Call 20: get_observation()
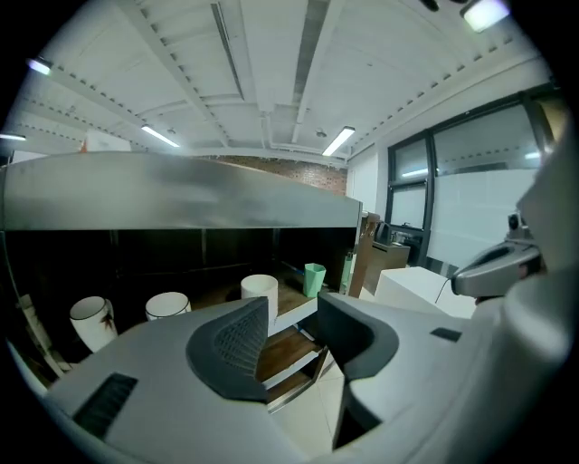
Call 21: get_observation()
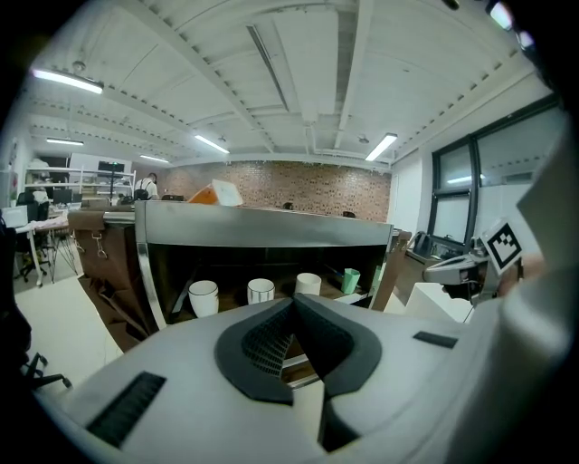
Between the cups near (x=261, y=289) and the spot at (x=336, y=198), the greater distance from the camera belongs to the spot at (x=336, y=198).
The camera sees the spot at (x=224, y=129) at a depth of 254 cm.
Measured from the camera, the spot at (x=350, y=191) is 348 cm away.
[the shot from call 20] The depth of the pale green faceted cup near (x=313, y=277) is 38 cm.
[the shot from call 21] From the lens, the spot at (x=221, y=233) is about 24 cm away.
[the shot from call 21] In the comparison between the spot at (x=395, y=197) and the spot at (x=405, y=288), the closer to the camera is the spot at (x=405, y=288).
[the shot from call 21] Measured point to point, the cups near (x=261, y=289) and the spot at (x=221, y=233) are 20 cm apart.
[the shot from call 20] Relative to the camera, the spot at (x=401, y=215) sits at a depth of 218 cm.
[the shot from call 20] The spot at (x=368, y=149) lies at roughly 263 cm from the camera.
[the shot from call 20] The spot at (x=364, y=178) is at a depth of 288 cm.
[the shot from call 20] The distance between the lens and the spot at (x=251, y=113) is 205 cm.
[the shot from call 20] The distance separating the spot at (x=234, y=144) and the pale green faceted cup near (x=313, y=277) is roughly 396 cm.
